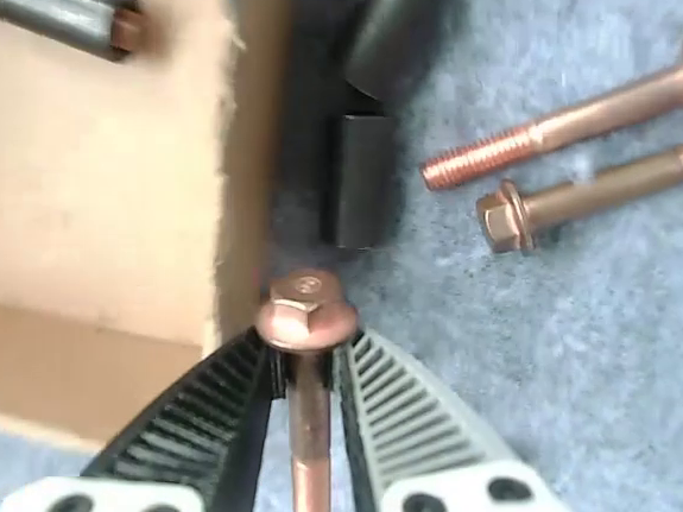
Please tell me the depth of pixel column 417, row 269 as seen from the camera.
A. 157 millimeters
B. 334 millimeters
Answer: A. 157 millimeters
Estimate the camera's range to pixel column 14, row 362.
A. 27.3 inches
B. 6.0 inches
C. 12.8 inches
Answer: B. 6.0 inches
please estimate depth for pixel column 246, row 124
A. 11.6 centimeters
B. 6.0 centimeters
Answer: A. 11.6 centimeters
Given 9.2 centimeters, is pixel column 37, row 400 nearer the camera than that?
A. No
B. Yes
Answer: A. No
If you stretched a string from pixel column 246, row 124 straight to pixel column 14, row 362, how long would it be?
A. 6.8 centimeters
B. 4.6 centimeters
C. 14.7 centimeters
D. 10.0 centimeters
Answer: D. 10.0 centimeters
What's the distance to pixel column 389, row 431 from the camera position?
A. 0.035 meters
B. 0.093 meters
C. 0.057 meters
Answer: B. 0.093 meters
